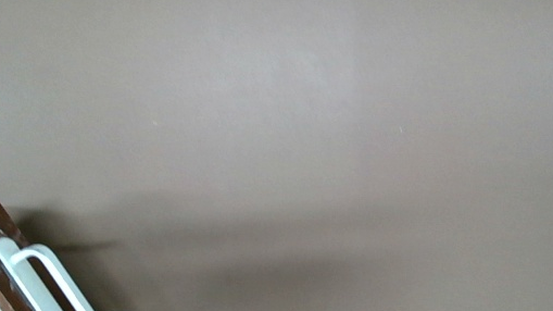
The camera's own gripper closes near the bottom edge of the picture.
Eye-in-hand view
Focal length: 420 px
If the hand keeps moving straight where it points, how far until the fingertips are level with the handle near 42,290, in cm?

24.5 cm.

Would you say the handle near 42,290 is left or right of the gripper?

Left.

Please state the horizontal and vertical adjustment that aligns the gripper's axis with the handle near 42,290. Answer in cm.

22.8 cm to the left and 11.7 cm down.

